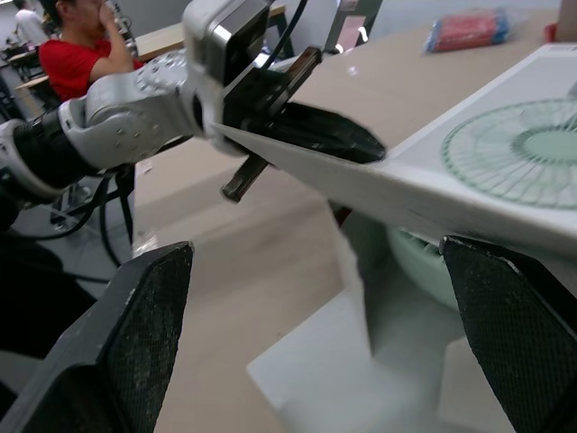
Q: The fan seen at (416, 261) — depth? In cm, please.
A: 17
Q: The point at (224, 109) — depth? In cm, please.
A: 21
Q: The point at (389, 359) — depth? In cm, please.
A: 20
Q: The point at (539, 58) — depth? In cm, please.
A: 23
Q: The point at (295, 244) — depth? In cm, please.
A: 30
